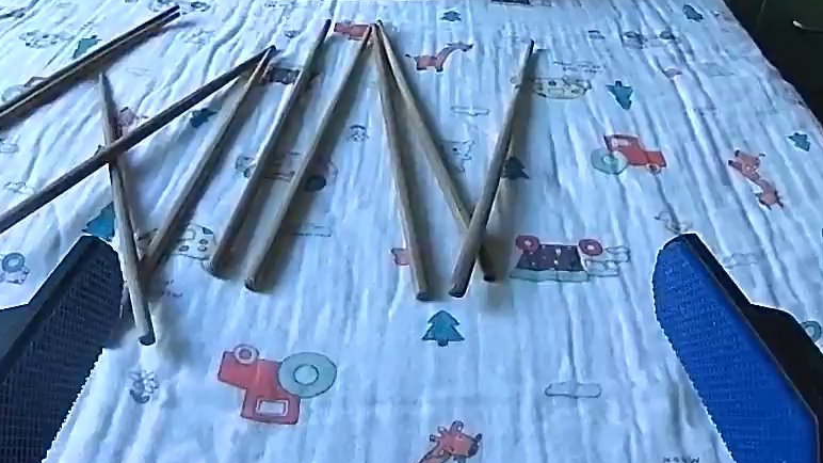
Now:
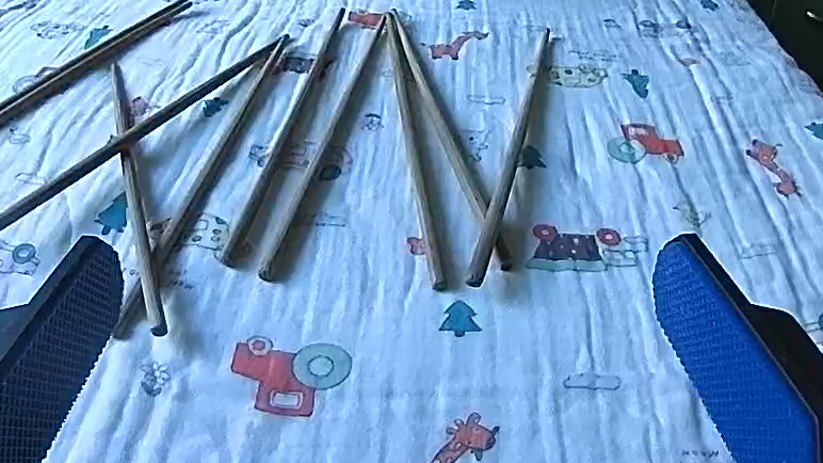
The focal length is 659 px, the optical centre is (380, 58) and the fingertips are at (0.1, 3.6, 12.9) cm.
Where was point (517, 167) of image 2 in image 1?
[501, 178]
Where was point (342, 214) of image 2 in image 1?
[328, 225]
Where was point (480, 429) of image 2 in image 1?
[462, 437]
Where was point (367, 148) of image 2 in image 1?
[352, 159]
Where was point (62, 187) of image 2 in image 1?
[51, 197]
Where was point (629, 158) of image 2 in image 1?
[611, 169]
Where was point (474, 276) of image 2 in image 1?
[457, 287]
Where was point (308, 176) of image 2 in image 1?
[294, 187]
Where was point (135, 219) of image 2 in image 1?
[123, 229]
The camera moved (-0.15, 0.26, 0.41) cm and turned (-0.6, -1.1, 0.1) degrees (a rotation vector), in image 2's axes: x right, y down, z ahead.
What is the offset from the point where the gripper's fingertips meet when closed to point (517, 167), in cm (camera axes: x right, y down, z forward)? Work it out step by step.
Match in image 1: (501, 178)
Lens distortion: small
Corrected for the turn = (501, 178) rotated by (0.6, 1.1, -0.1) degrees = (514, 171)
Shift in y = 171 − 167 = 4 px, too small to triangulate
Depth ≈ 33.1 cm
Right of the camera ≈ 7.0 cm
Down from the camera ≈ 5.6 cm
Offset = (right, down, depth) − fingertips = (7.0, 5.6, 33.1) − (0.1, 3.6, 12.9) = (6.9, 2.0, 20.2) cm
Would the fingertips close on that exact spot? no
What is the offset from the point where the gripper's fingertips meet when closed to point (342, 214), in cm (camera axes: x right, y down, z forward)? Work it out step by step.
Match in image 1: (328, 225)
Lens distortion: small
Corrected for the turn = (328, 225) rotated by (0.6, 1.1, -0.1) degrees = (341, 218)
Shift in y = 218 − 214 = 4 px, too small to triangulate
Depth ≈ 30.4 cm
Right of the camera = (x − centre x) × depth ÷ focal length = (342 − 380) × 30.4 ÷ 659 = -1.8 cm
Down from the camera = (y − centre y) × depth ÷ focal length = (214 − 58) × 30.4 ÷ 659 = 7.2 cm
Offset = (right, down, depth) − fingertips = (-1.8, 7.2, 30.4) − (0.1, 3.6, 12.9) = (-1.9, 3.6, 17.5) cm
Would the fingertips close on that exact spot? no
